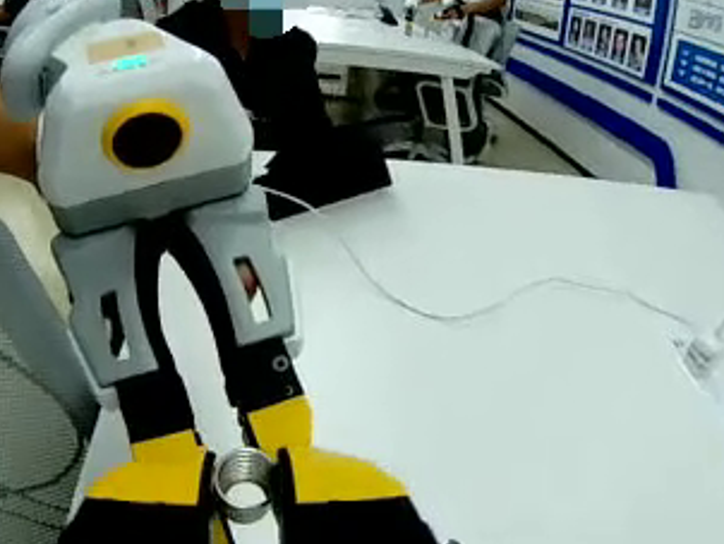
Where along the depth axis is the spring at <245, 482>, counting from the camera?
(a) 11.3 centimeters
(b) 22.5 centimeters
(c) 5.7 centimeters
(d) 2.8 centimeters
(a)

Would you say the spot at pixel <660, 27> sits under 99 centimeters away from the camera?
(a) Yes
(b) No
(b)

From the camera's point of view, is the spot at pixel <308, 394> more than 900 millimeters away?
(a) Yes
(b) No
(b)

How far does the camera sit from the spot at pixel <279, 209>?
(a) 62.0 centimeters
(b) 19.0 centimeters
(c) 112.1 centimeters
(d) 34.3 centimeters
(a)

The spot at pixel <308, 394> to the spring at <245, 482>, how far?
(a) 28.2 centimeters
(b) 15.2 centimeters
(a)

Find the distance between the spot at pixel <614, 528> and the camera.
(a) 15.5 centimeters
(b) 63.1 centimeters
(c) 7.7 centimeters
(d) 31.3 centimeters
(d)

